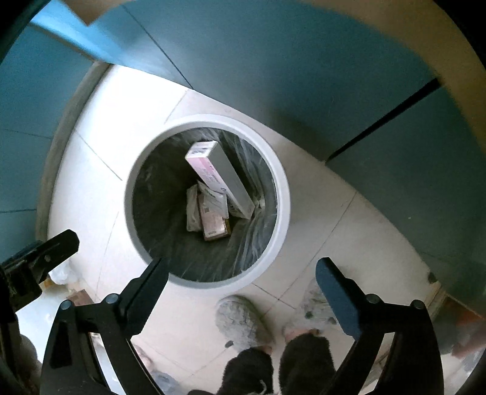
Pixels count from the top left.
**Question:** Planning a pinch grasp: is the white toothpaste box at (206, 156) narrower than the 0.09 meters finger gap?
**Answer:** Yep.

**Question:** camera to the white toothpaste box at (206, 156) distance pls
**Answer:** 0.248 meters.

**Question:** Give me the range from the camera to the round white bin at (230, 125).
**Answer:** 0.213 meters.

